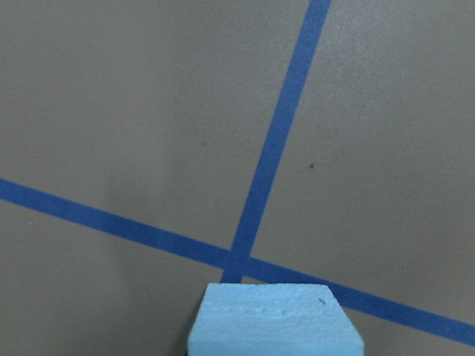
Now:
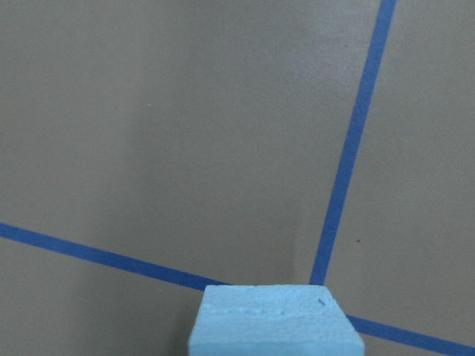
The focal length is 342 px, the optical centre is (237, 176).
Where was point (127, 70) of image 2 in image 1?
out of view
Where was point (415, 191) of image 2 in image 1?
[393, 102]
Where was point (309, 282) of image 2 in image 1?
[242, 221]
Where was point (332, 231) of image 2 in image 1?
[278, 151]
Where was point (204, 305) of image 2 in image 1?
moved
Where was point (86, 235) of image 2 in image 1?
out of view
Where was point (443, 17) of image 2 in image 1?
out of view
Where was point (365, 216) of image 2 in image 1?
[324, 132]
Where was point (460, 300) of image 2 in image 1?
[447, 255]
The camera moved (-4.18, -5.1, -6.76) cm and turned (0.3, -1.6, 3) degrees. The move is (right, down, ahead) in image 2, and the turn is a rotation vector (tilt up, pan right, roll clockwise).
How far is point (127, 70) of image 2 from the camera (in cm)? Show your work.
Match in image 1: out of view, so can't triangulate
Depth ≈ 24.3 cm
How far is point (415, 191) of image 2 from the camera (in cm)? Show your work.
Match in image 1: (393, 102)
Lens distortion: small
With the camera's turn undone = (393, 102) rotated by (-0.3, 1.6, -3) degrees = (400, 95)
Parallax in y = 95 − 191 = -96 px
Pixels from centre = 95 − 176 = -81 px
Depth = (focal length × move down − pixels from centre × move ahead) ÷ parallax = (342 × (-5.1) − (-81) × (-6.76)) ÷ (-96) = (-1744.2 − 547.56) ÷ (-96) = -2291.76 ÷ (-96) = 23.9 cm
